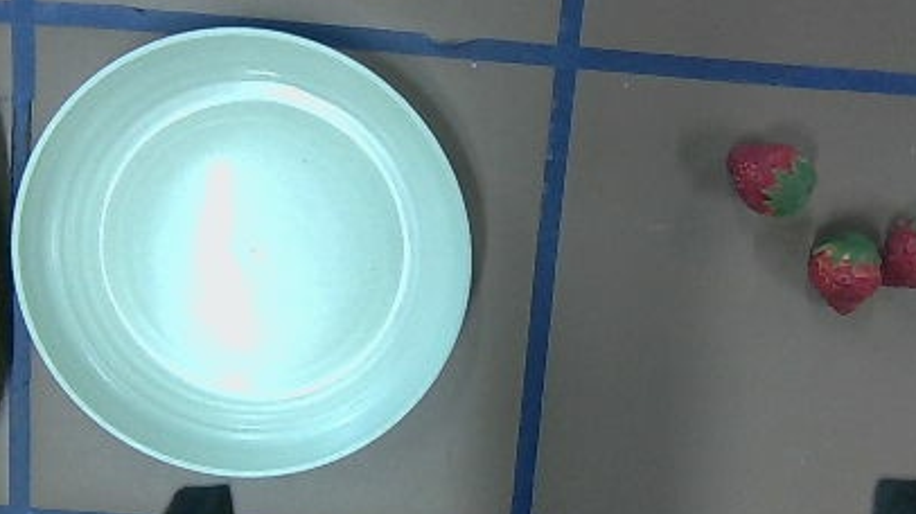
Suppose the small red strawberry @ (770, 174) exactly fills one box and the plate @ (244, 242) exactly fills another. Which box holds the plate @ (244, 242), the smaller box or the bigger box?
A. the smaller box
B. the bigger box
B
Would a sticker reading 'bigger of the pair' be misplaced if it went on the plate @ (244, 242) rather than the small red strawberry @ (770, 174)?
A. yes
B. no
B
